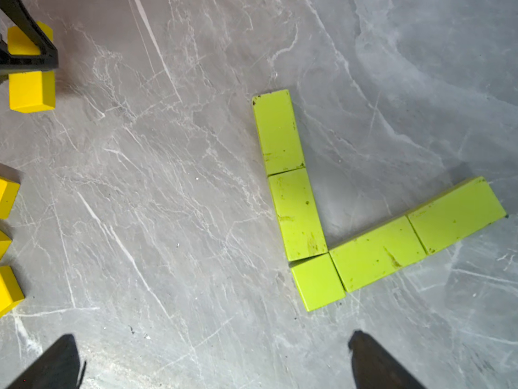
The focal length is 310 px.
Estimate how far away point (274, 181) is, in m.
0.236
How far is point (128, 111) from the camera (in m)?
0.275
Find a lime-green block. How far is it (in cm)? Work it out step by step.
Position in the image: (272, 106)
Endpoints: (269, 93), (286, 171)
Size in pixels = √((286 - 269)² + (171 - 93)²) = 80 px
Physical size ≈ 6.0 cm
Distance from the camera = focal length · physical size / size in pixels = 310 · 6.0 / 80 = 23.2 cm
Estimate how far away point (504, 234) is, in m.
0.228
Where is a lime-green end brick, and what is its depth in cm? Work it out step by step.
Position in the image: (468, 207)
Endpoints: (417, 235), (494, 193)
Size in pixels = √((494 - 417)² + (235 - 193)²) = 88 px
Physical size ≈ 6.1 cm
Distance from the camera = focal length · physical size / size in pixels = 310 · 6.1 / 88 = 21.5 cm
